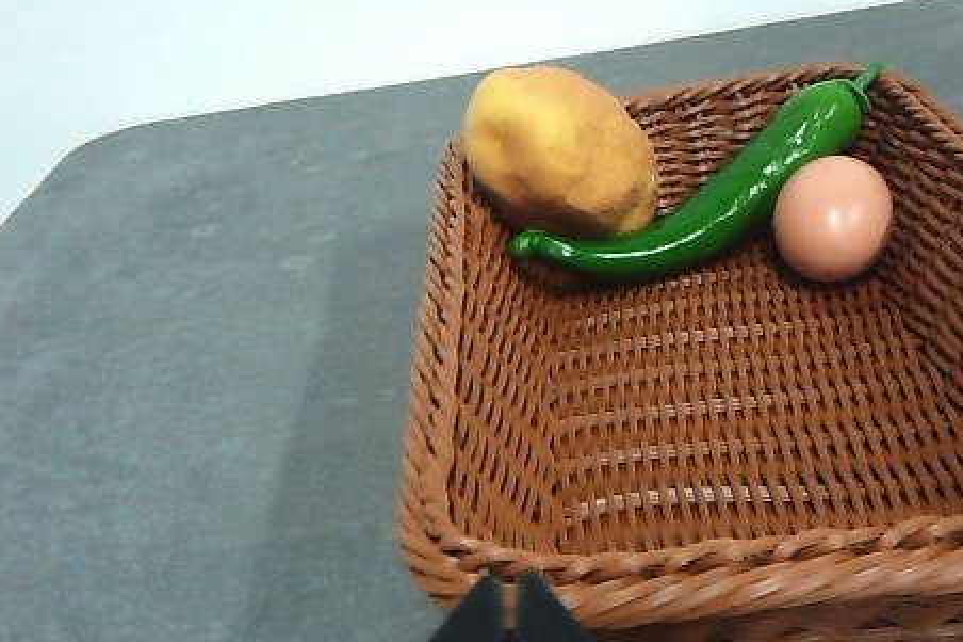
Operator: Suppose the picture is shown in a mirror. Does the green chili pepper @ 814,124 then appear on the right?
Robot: no
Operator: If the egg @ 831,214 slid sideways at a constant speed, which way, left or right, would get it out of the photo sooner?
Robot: right
